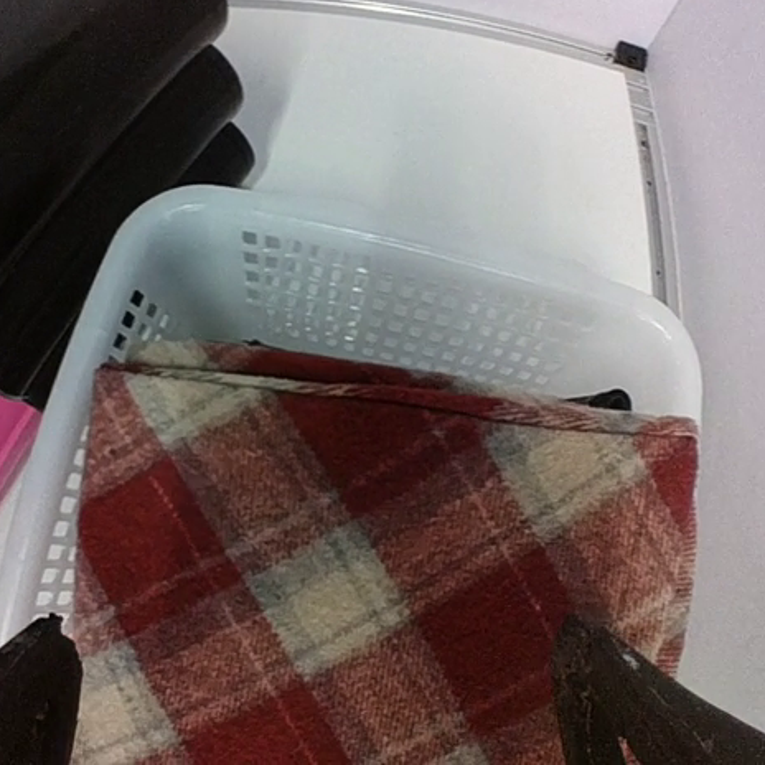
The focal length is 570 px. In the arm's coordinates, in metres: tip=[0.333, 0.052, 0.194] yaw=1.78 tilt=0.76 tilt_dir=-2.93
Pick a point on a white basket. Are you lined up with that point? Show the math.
White basket: pixel (208, 262)
Going straight down, the gripper lands at: (314, 604)
Gap right in the image ≈ -0.047 m
Gap up in the image ≈ 0.146 m
Image right, in the arm's axes = (cos(yaw), sin(yaw)) = (cos(1.78), sin(1.78)) = (-0.208, 0.978)
Image up, in the arm's axes = (-sin(yaw), cos(yaw)) = (-0.978, -0.208)
Move = gap right × image right + gap up × image up = -0.047 × (-0.208, 0.978) + 0.146 × (-0.978, -0.208) = (-0.133, -0.076) m
Target = tip + move = (0.333, 0.052) + (-0.133, -0.076) = (0.200, -0.024) m
Distance to move = √((-0.133)² + (-0.076)²) = 0.153 m
Lined up (within 0.02 m)? 0.153 ≥ 0.02, so no
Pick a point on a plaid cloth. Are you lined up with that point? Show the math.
Plaid cloth: pixel (340, 554)
Going straight down, the gripper lands at: (314, 604)
Gap right in the image ≈ 0.009 m
Gap up in the image ≈ 0.017 m
Image right, in the arm's axes = (cos(yaw), sin(yaw)) = (cos(1.78), sin(1.78)) = (-0.208, 0.978)
Image up, in the arm's axes = (-sin(yaw), cos(yaw)) = (-0.978, -0.208)
Move = gap right × image right + gap up × image up = 0.009 × (-0.208, 0.978) + 0.017 × (-0.978, -0.208) = (-0.018, 0.005) m
Target = tip + move = (0.333, 0.052) + (-0.018, 0.005) = (0.315, 0.057) m
Distance to move = √((-0.018)² + 0.005²) = 0.019 m
Lined up (within 0.02 m)? 0.019 < 0.02, so yes
